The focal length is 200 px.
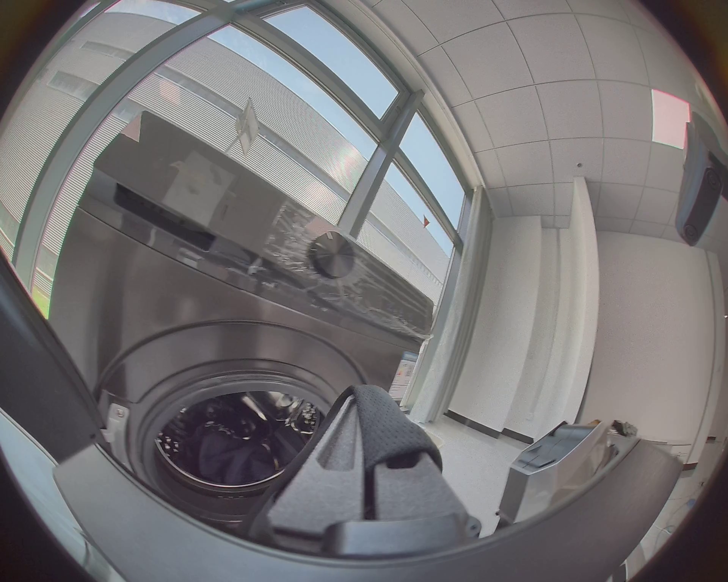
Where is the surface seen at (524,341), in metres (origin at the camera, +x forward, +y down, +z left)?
(1.780, 0.569, -1.794)

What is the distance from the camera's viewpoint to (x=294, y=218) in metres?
0.22

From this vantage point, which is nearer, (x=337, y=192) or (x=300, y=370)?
(x=300, y=370)

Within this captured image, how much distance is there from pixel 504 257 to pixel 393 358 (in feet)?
8.68

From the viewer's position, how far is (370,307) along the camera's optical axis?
293mm

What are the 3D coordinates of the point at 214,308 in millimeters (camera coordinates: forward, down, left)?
(171, 18, 151)

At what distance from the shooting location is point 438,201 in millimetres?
1804

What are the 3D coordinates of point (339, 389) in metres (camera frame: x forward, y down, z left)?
(0.295, 0.159, 0.040)

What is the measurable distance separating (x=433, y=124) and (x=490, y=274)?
1909mm

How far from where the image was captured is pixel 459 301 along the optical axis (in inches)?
72.75

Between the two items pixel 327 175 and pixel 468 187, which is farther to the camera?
pixel 468 187

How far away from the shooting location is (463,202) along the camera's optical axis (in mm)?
2257

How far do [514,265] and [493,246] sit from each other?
0.41 m

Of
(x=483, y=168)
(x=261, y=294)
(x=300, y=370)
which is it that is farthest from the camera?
(x=483, y=168)

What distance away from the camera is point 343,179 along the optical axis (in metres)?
1.17

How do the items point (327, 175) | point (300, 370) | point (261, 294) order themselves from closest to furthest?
point (261, 294)
point (300, 370)
point (327, 175)

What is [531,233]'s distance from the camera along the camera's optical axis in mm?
2060

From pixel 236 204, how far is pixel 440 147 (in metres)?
2.34

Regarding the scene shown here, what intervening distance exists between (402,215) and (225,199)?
149.6 cm

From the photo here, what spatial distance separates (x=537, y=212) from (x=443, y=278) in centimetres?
172.0

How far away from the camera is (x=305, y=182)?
1.02 metres

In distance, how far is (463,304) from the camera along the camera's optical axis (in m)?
1.83
